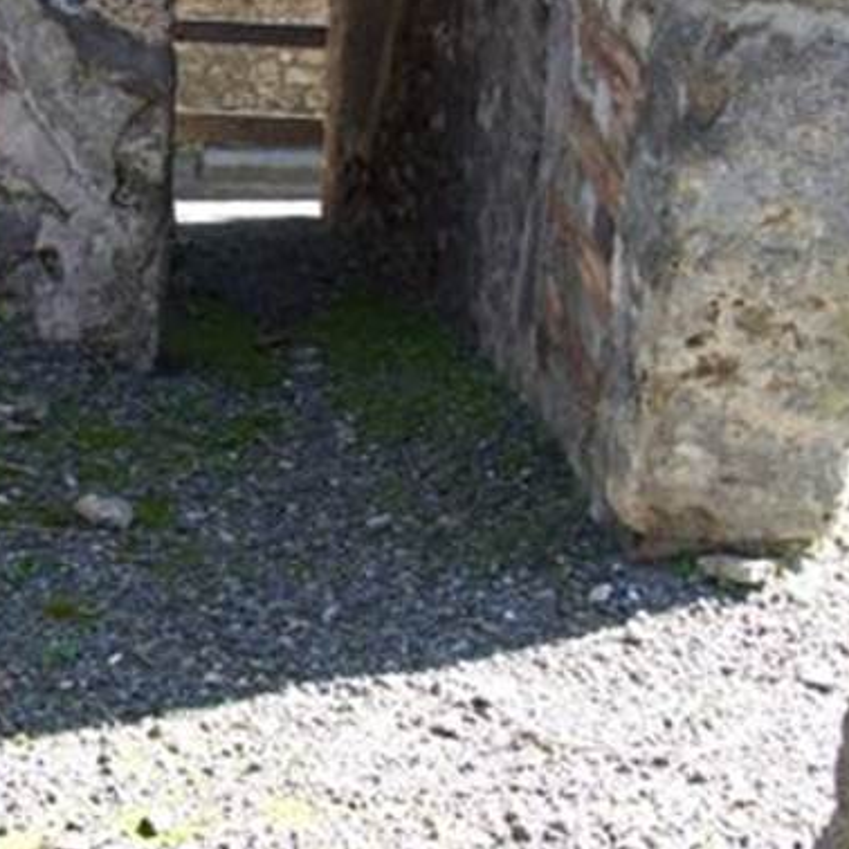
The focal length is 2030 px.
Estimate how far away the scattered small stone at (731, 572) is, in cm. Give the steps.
Endpoints: (694, 568), (776, 576)
True size ≈ 17.3 cm
Size in pixels = sqrt((776 - 694)^2 + (576 - 568)^2) = 82 px
Depth = focal length * true size / size in pixels = 2030 * 17.3 / 82 = 428.3 cm
